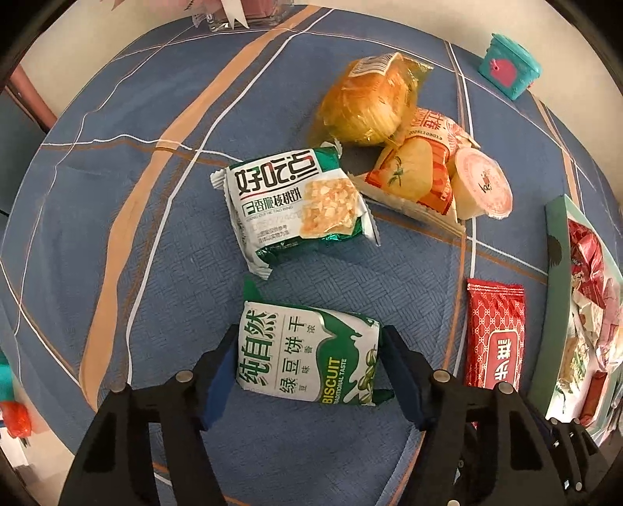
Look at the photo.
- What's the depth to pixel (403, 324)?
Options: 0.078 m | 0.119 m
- 0.119 m
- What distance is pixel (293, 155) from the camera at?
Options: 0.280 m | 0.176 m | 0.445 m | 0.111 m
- 0.111 m
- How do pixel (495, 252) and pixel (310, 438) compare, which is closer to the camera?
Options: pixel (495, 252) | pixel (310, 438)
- pixel (310, 438)
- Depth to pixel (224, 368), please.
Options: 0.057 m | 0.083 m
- 0.083 m
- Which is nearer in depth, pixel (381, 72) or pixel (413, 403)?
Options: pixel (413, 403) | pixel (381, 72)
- pixel (413, 403)
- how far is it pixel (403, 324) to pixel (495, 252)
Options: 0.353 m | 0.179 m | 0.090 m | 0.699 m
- 0.090 m
